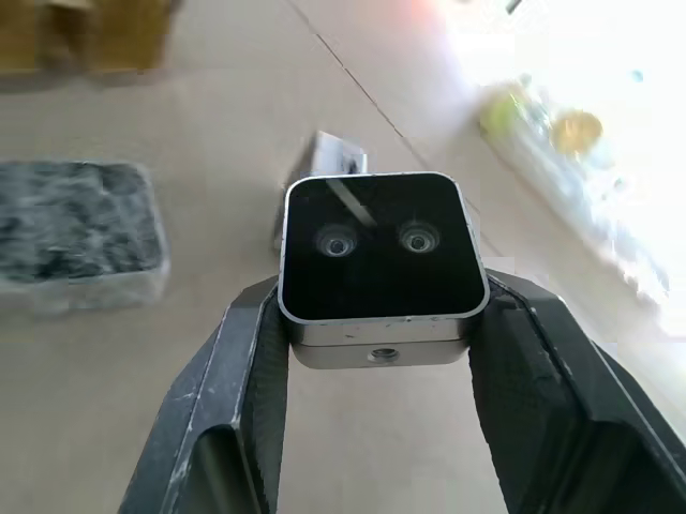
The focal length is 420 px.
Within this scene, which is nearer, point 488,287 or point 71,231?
point 488,287

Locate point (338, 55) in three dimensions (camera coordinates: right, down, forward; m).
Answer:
(0.000, -0.137, 0.289)

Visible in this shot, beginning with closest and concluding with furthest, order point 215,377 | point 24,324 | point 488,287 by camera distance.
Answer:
point 215,377
point 488,287
point 24,324

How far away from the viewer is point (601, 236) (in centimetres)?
30.2

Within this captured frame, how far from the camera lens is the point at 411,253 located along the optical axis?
8.9cm

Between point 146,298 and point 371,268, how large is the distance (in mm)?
88

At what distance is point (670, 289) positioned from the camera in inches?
11.76

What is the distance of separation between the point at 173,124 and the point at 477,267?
15.2 cm

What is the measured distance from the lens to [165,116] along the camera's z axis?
185mm

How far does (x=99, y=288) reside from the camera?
0.13 meters

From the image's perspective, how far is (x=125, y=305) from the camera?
13.6 centimetres

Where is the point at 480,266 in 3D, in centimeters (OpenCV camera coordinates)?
(2.9, 0.2, 8.6)

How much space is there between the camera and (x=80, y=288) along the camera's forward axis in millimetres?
126

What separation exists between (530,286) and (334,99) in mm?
208

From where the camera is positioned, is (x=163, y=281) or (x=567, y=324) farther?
(x=163, y=281)

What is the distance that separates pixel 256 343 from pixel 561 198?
0.984 ft

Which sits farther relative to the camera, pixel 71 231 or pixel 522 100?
pixel 522 100

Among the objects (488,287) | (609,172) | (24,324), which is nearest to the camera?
(488,287)

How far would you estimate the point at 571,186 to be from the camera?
301 millimetres

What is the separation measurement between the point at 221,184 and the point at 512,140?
22.9 centimetres

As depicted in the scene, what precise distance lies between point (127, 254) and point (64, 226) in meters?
0.02

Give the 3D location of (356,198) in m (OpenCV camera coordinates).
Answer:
(0.004, -0.013, 0.098)

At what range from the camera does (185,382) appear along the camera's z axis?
0.209 feet
